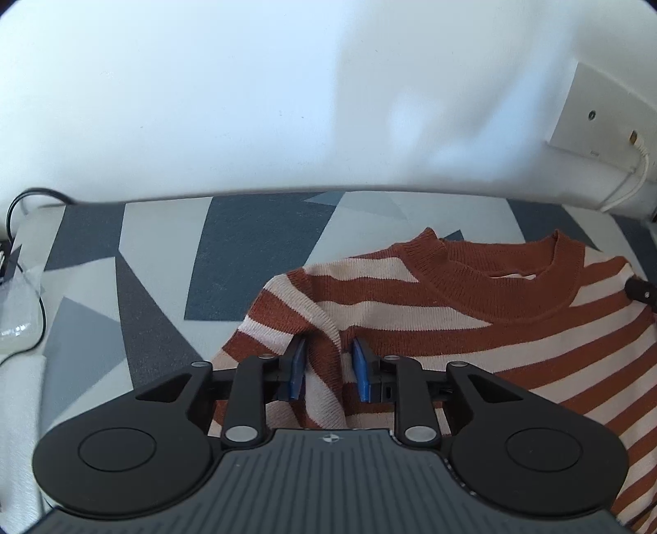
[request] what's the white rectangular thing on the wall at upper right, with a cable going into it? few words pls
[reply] a wall socket plate
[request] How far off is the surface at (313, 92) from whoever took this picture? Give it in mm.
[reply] around 189 mm
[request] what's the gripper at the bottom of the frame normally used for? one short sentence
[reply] It's used to grasp and hold objects.
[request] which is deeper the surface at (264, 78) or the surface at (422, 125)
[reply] the surface at (422, 125)
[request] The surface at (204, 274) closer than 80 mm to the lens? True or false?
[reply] false
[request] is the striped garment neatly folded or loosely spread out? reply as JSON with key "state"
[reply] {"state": "loosely spread out"}
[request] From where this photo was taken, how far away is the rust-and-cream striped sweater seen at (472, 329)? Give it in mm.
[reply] around 166 mm
